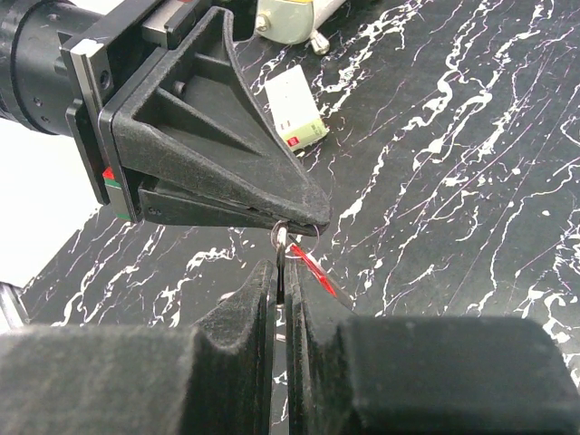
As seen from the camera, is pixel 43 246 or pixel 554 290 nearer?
pixel 554 290

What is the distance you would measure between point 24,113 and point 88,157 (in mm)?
50

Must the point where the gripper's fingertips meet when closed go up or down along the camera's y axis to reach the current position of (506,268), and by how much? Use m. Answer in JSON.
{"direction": "down", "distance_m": 0.023}

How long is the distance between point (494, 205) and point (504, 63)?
0.605 ft

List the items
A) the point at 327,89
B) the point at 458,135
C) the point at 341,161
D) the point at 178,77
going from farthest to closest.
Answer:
the point at 327,89, the point at 341,161, the point at 458,135, the point at 178,77

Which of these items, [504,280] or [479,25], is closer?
[504,280]

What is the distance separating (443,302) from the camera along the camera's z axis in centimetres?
29.8

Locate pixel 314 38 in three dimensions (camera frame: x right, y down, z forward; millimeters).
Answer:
(35, -261, 508)

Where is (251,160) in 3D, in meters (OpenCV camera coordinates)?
(-0.015, -0.023, 0.140)

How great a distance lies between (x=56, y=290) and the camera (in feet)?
1.645

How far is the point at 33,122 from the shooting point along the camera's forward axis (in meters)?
0.156

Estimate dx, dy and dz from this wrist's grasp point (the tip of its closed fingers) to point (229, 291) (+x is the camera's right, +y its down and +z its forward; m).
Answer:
(-0.058, 0.060, 0.237)

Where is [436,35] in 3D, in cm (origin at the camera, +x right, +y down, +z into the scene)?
(18.8, -23.9, 45.6)

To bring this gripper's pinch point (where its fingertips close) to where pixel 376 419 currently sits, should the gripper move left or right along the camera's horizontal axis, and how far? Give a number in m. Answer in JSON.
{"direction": "right", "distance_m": 0.017}

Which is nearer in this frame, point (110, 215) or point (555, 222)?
point (555, 222)

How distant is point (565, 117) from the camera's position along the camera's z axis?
13.19 inches

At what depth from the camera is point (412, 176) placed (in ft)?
1.207

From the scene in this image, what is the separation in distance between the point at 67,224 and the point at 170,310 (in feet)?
0.958

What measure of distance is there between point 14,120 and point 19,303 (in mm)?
486

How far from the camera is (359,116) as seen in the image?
1.437ft

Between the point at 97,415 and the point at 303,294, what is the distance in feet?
0.254

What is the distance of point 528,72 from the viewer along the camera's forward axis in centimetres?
37.6

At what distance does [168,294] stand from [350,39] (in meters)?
0.434

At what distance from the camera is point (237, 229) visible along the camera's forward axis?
424 mm

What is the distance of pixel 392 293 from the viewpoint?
1.041ft

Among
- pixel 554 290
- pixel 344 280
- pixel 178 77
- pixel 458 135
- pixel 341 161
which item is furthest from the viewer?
pixel 341 161

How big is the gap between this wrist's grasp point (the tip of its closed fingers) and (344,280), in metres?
0.205
